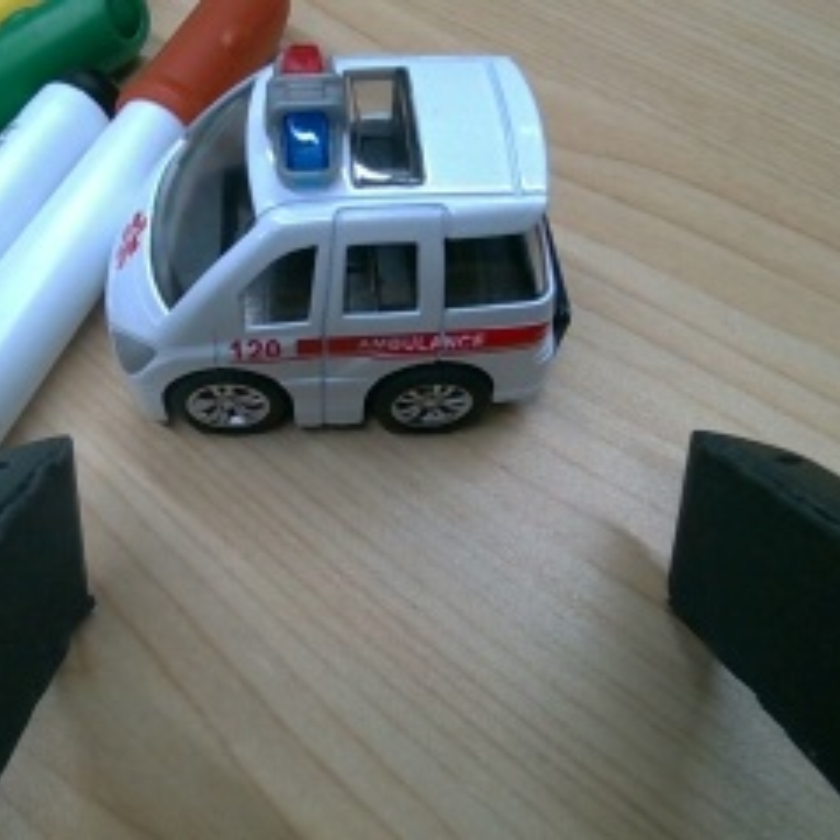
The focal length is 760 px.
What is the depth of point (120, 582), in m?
0.103
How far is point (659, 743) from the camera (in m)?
0.093
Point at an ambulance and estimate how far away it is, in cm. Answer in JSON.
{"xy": [341, 246], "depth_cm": 8.7}
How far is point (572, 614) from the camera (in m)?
0.101
